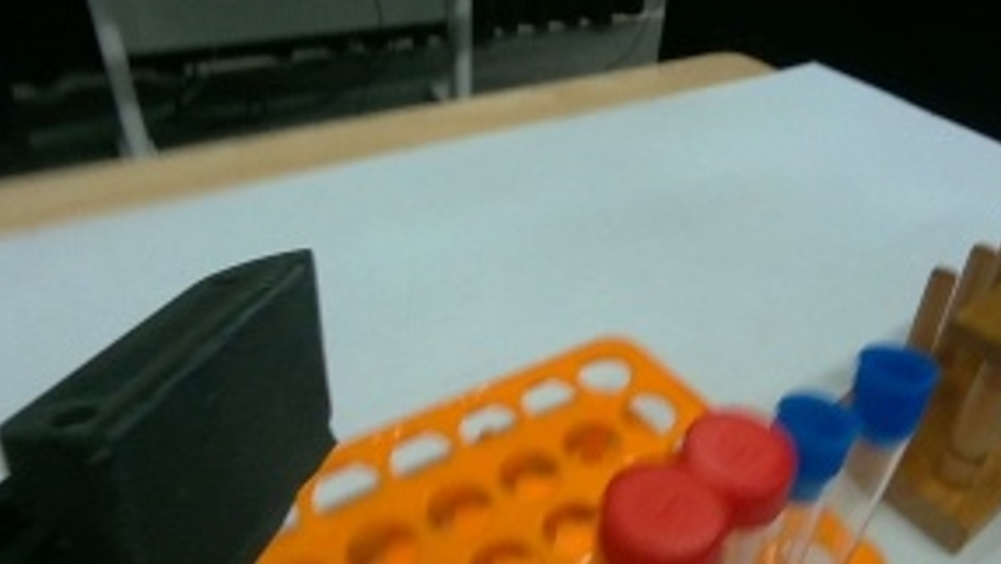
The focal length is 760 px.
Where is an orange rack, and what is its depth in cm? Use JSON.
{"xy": [442, 523], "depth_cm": 20.8}
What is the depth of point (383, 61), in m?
2.211
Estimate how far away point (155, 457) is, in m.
0.060
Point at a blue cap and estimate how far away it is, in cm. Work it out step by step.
Pixel: (813, 418)
Endpoints: (809, 393), (828, 482)
Apparent span = √((828 - 809)² + (482 - 393)²) = 91 px
Physical span ≈ 1.8 cm
Distance = focal length × physical span / apparent span = 760 × 1.8 / 91 = 15.0 cm
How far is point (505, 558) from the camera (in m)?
0.198
